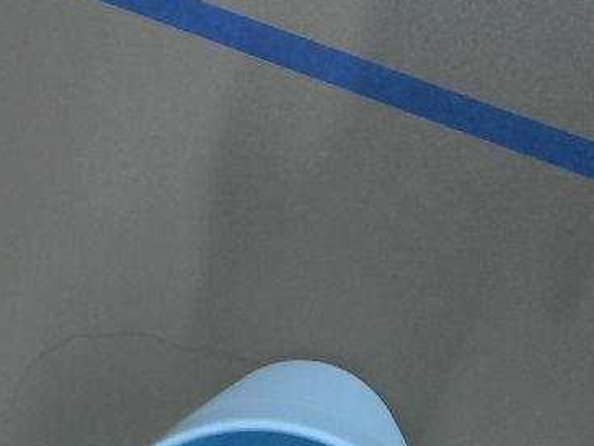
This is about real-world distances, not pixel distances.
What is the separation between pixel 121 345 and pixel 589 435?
137mm

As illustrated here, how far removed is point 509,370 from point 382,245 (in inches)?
1.98

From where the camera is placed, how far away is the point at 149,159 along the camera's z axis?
0.731ft

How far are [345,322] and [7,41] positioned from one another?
13.0 cm

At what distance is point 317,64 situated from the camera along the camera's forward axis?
21.6cm

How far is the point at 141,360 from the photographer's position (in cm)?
22.7

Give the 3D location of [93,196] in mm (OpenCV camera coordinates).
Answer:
(-60, -8, 225)

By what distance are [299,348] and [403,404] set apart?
0.034 m

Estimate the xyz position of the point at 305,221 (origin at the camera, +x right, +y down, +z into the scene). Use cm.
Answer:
(0.3, -0.1, 21.9)

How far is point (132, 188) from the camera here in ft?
0.735

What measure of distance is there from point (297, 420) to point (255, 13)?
0.122 meters

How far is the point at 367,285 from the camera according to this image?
21.9 centimetres

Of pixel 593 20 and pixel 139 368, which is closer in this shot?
pixel 593 20

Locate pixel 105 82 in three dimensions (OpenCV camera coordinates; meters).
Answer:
(-0.057, -0.042, 0.223)

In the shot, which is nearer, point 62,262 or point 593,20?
point 593,20

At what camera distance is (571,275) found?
0.697 ft

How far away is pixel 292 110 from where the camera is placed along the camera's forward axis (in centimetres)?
21.7

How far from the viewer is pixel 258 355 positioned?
22.4cm

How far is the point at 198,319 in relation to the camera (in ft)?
0.737

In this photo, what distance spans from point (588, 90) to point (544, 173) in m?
0.027
